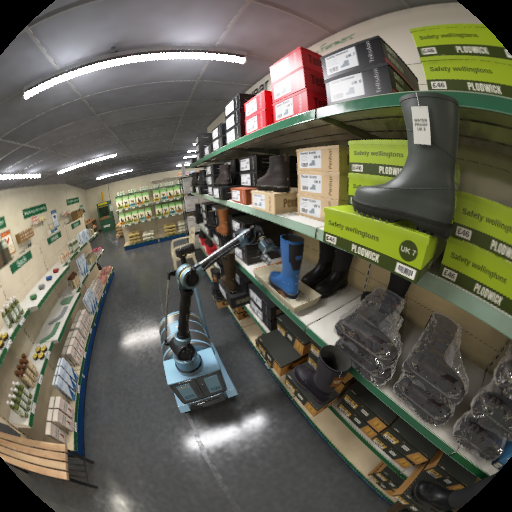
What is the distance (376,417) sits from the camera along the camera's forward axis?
0.560m

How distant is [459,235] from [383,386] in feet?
2.078

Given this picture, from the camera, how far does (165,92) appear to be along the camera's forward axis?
4.766 ft

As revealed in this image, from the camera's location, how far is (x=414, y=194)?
1.016 feet

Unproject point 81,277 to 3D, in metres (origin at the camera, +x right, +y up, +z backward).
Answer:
(-2.858, -0.352, -2.298)

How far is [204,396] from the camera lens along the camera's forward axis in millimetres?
1242

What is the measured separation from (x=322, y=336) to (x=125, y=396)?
2008 mm

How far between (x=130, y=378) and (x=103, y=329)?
1.140 m

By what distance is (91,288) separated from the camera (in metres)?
2.346

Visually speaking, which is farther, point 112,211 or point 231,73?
point 112,211

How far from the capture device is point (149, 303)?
2836mm

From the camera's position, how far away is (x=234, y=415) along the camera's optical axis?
4.267ft

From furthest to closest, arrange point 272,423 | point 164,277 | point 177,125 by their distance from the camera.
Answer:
point 164,277 > point 177,125 > point 272,423

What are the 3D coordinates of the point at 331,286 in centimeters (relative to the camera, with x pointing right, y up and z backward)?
(46.3, -18.7, -113.1)

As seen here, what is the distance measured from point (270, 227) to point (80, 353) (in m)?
2.610

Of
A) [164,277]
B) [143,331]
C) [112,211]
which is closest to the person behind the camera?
[143,331]

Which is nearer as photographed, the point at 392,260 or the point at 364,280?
the point at 392,260

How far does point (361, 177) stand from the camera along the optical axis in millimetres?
515

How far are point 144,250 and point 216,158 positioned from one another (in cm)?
428.0

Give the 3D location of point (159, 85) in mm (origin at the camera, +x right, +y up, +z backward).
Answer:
(-966, 1707, -1260)

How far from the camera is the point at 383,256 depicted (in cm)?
40.6

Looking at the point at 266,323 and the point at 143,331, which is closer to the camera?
the point at 266,323

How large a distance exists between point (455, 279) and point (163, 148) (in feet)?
20.675
